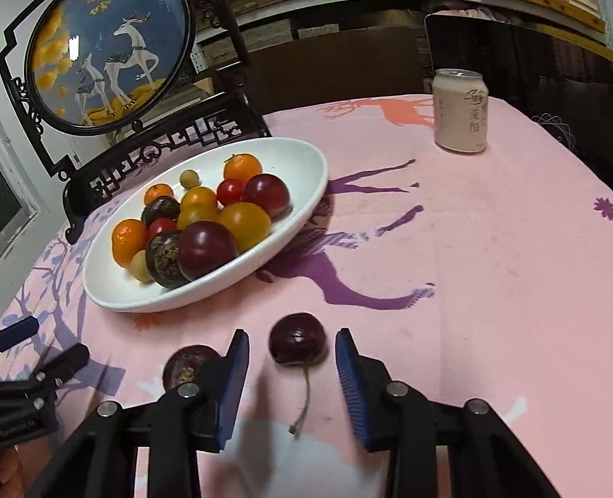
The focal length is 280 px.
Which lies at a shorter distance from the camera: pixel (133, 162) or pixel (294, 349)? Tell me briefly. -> For pixel (133, 162) versus pixel (294, 349), closer to the camera is pixel (294, 349).
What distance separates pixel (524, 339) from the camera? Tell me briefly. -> From the viewpoint of this photo, pixel (524, 339) is 0.112 metres away.
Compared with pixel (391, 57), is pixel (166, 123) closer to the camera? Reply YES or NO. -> YES
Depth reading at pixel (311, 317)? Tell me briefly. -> The range from the camera to pixel (311, 317) is 0.139 metres.
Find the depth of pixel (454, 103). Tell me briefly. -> The distance between the lens and pixel (454, 103) is 0.231 metres.
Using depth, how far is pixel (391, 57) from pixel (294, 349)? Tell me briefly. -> The actual distance between pixel (391, 57) and pixel (294, 349) is close to 1.053 metres.
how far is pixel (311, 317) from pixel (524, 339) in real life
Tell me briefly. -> The distance of pixel (524, 339) from pixel (311, 317) is about 0.121 metres.
